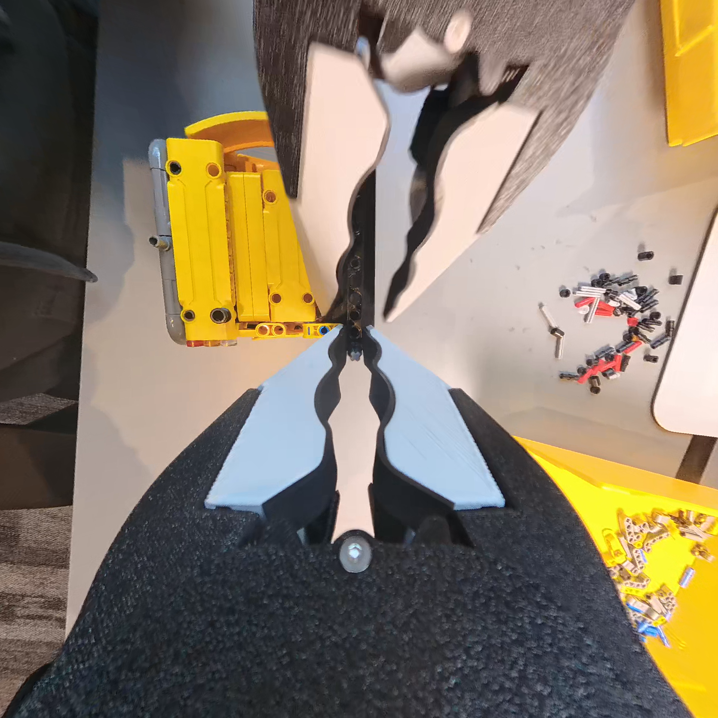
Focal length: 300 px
The surface at (715, 643) — depth in inches? Answer: 12.0
Quick one: the black beam @ (355, 283) or the surface at (646, 316), which is farther out from the camera? Answer: surface at (646, 316)
From this vantage point, how far off is the surface at (130, 459) in inches? Answer: 10.6
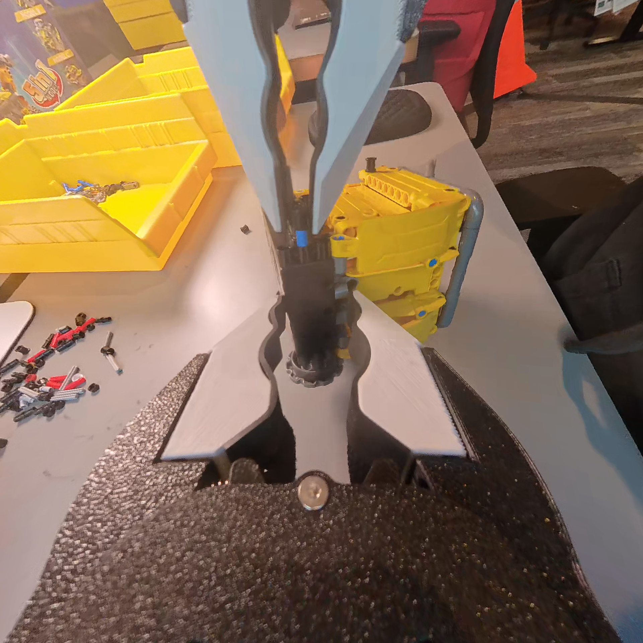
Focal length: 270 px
The red chair @ (452, 52) — depth in inches? Answer: 28.3
Quick one: the small blue pin @ (301, 238) or the grey table @ (174, 295), which is farther out from the camera? Answer: grey table
From this vantage point, how far off is the grey tube @ (466, 257) in inches? Answer: 5.6
